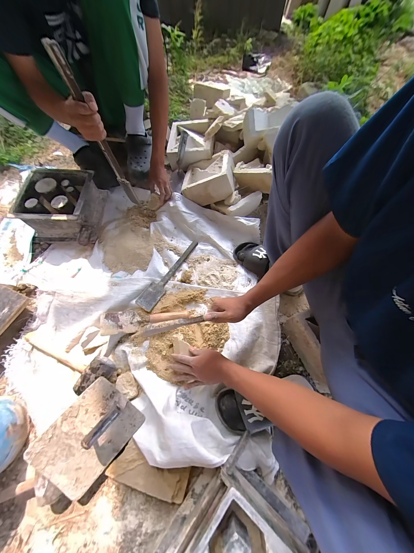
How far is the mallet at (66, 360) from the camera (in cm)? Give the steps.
Edges: (24, 338), (116, 369)
True size across the line of sight ≈ 28.1 cm
Apparent size = sqrt((116 - 24)^2 + (369 - 338)^2) = 97 px
Focal length ≈ 180 px
Distance from the camera = focal length * true size / apparent size = 180 * 28.1 / 97 = 52.1 cm
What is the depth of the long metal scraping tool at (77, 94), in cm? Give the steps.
Edges: (47, 37), (137, 204)
True size across the line of sight ≈ 54.6 cm
Apparent size = sqrt((137 - 47)^2 + (204 - 37)^2) = 190 px
Distance from the camera = focal length * true size / apparent size = 180 * 54.6 / 190 = 51.7 cm
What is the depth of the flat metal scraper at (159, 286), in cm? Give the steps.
Edges: (194, 241), (144, 311)
True size across the line of sight ≈ 31.9 cm
Apparent size = sqrt((194 - 144)^2 + (311 - 241)^2) = 86 px
Distance from the camera = focal length * true size / apparent size = 180 * 31.9 / 86 = 66.8 cm
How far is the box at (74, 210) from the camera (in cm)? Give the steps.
Edges: (9, 210), (104, 210)
True size across the line of sight ≈ 37.3 cm
Apparent size = 104 - 9 = 95 px
Distance from the camera = focal length * true size / apparent size = 180 * 37.3 / 95 = 70.7 cm
